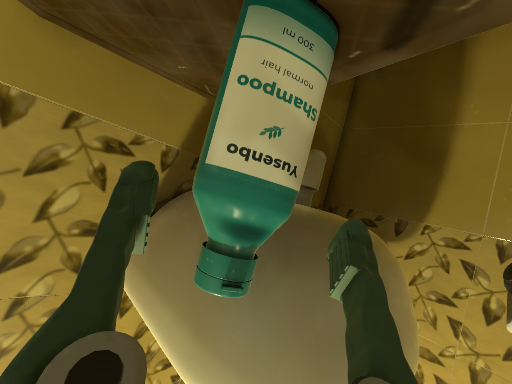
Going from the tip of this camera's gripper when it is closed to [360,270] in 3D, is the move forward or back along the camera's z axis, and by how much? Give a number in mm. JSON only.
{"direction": "back", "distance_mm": 33}

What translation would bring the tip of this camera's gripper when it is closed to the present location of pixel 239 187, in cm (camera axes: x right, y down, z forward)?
(-0.7, -1.4, 1.4)

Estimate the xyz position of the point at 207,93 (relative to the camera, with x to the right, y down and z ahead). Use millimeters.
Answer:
(-74, -151, 366)

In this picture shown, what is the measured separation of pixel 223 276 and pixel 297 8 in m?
0.180

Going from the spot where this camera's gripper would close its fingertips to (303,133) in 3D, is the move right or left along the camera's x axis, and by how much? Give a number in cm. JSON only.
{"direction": "right", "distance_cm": 3.6}

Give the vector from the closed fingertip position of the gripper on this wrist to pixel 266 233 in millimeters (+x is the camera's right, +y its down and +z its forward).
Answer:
(10, 17, 29)

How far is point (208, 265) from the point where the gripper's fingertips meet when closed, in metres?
0.049

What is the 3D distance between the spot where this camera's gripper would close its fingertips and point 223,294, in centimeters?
5.8

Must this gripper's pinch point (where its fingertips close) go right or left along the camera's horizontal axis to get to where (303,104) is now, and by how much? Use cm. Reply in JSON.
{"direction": "right", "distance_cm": 3.6}

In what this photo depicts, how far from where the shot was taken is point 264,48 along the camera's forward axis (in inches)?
5.94

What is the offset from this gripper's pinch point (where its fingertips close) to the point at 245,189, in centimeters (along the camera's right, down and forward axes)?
(-0.3, -1.3, 1.5)

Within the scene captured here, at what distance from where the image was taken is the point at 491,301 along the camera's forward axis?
0.518 metres

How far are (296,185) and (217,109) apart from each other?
0.242 feet

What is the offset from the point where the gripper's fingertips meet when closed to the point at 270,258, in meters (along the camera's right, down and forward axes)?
(0.019, 0.061, 0.127)

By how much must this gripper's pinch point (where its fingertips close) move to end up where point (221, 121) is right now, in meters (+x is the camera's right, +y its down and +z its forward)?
(-0.018, -0.056, 0.014)

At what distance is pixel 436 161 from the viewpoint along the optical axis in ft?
2.105

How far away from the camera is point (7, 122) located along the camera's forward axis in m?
0.300

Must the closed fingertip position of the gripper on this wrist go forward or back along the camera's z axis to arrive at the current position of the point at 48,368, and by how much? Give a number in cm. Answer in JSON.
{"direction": "back", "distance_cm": 9.1}

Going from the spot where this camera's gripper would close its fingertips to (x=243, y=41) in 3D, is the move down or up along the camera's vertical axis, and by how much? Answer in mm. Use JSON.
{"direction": "up", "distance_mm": 107}

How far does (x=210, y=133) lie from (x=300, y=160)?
64 millimetres
